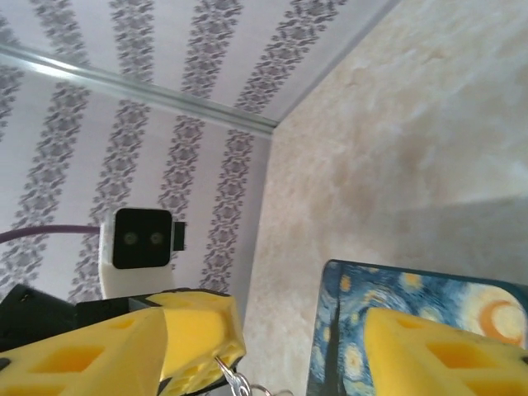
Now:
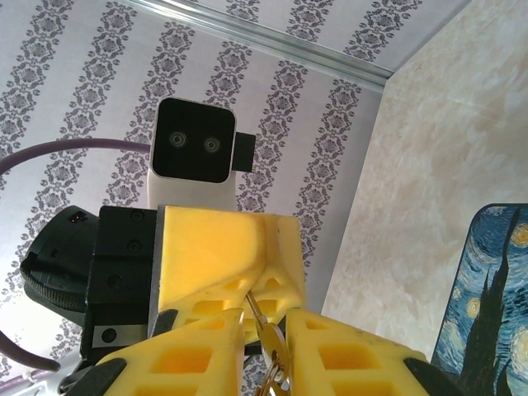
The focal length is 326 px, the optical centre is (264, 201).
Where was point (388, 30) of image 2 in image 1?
[268, 92]
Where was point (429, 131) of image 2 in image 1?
[306, 181]
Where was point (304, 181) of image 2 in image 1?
[212, 224]
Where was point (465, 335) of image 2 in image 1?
[324, 354]
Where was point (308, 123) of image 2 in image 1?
[210, 170]
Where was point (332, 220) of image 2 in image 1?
[242, 256]
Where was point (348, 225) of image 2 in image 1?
[255, 260]
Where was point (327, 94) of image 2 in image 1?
[224, 143]
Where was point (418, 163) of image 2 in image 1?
[301, 207]
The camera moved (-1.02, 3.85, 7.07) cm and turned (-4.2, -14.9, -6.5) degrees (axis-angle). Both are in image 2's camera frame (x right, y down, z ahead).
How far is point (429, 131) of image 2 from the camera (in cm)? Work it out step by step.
Match in image 1: (306, 181)
Lens distortion: small
With the camera's turn undone = (306, 181) rotated by (4.2, 14.9, 6.5) degrees = (401, 165)
Shift in y = 165 - 131 = 34 px
Pixels from centre = 165 - 201 = -36 px
Depth = (focal length · move down - pixels from centre · move ahead) / shift = (326 · 3.85 - (-36) · 7.07) / 34 = (1255.1 - (-254.52)) / 34 = 1509.62 / 34 = 44.4 cm
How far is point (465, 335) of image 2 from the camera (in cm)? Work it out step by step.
Match in image 1: (324, 354)
Lens distortion: small
With the camera's turn undone = (324, 354) rotated by (4.2, 14.9, 6.5) degrees = (396, 347)
Shift in x = 396 - 465 = -69 px
Pixels from centre = 396 - 264 = 132 px
Depth = (focal length · move right - pixels from centre · move ahead) / shift = (326 · (-1.02) - 132 · 7.07) / (-69) = (-332.52 - 933.24) / (-69) = -1265.76 / (-69) = 18.3 cm
